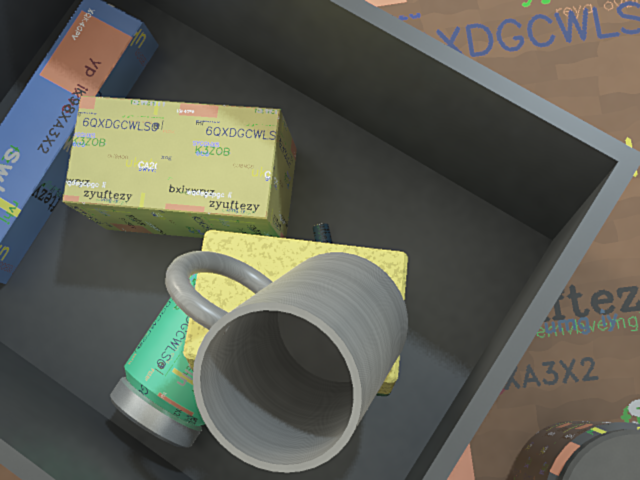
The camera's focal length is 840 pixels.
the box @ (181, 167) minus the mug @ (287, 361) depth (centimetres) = 7.1
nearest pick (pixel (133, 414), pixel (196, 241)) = pixel (133, 414)
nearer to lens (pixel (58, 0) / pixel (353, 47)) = pixel (353, 47)
